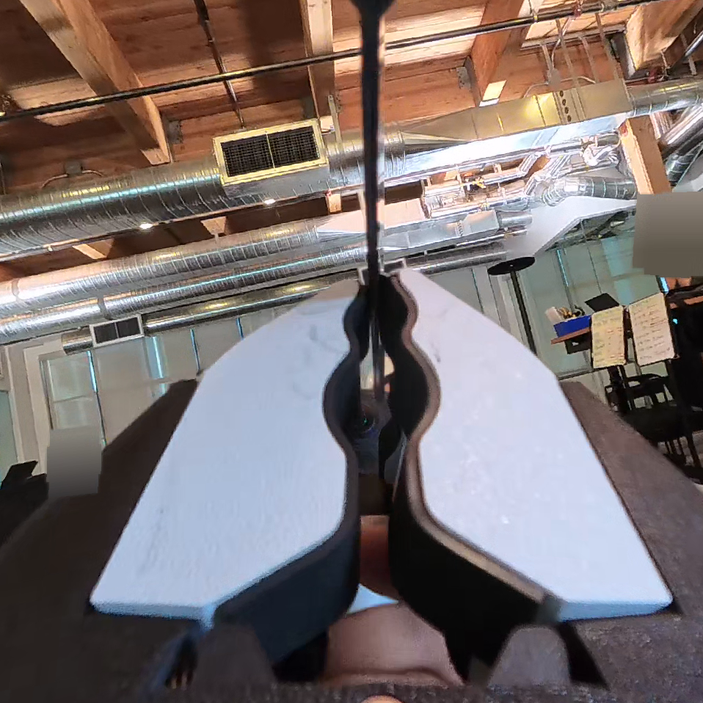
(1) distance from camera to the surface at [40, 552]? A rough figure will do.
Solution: Approx. 7cm.
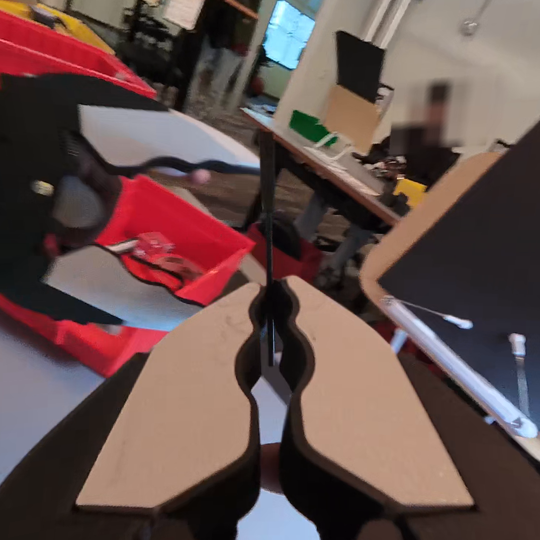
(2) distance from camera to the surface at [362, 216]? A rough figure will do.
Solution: Approx. 193cm.
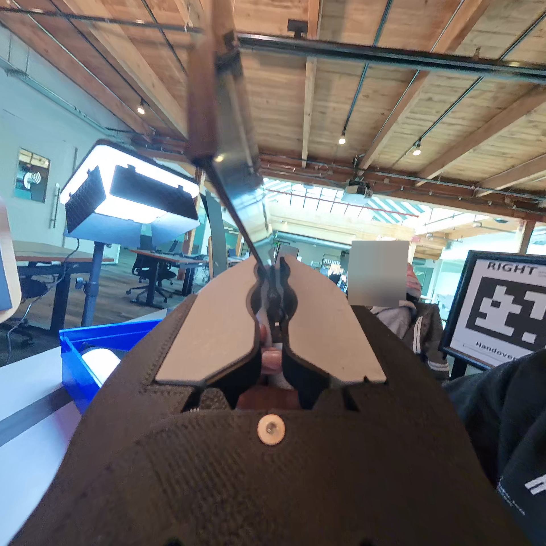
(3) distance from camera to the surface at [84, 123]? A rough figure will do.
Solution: Approx. 447cm.
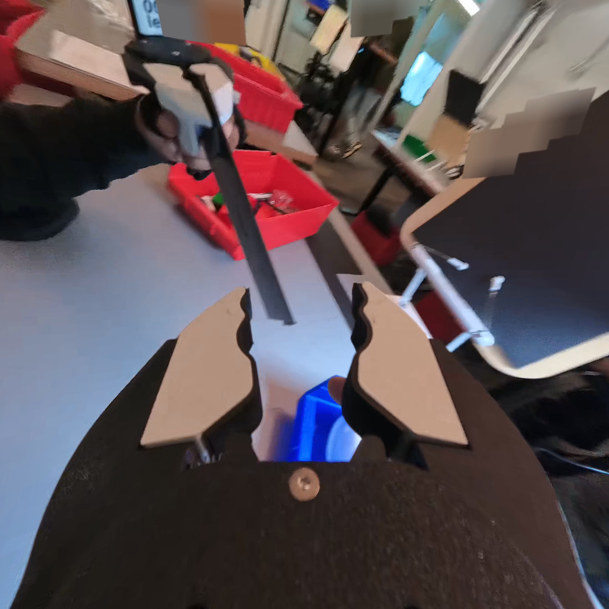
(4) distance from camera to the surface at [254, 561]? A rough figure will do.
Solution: Approx. 4cm.
